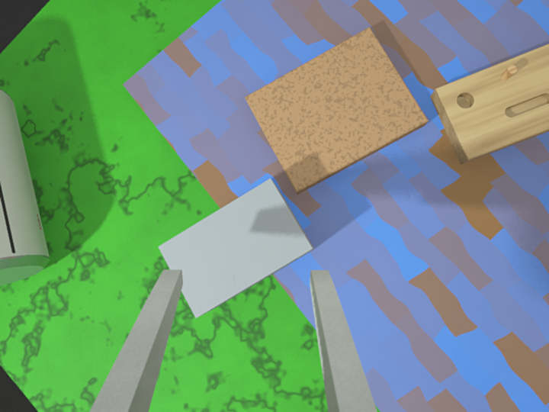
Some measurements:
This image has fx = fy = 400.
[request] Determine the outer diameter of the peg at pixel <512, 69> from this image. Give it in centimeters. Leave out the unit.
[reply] 0.5
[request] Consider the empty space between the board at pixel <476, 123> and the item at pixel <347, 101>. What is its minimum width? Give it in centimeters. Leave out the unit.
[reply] 1.0
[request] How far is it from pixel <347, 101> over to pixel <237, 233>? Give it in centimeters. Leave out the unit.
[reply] 9.8
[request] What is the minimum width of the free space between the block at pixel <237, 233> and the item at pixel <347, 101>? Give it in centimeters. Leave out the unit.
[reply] 0.8
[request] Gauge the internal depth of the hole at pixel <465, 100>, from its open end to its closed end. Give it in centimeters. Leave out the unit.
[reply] 0.6
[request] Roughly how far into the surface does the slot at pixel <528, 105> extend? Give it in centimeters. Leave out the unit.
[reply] 0.5
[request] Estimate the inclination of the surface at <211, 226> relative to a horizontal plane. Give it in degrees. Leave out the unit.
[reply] 0
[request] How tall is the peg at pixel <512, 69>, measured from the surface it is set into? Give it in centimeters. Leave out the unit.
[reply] 0.9
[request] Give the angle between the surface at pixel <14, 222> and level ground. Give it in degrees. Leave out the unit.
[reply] 77
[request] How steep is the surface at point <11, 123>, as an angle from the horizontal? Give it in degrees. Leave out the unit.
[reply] 79
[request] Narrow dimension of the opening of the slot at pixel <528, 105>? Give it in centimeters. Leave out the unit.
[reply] 0.6
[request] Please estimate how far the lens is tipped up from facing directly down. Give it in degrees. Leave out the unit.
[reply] 10
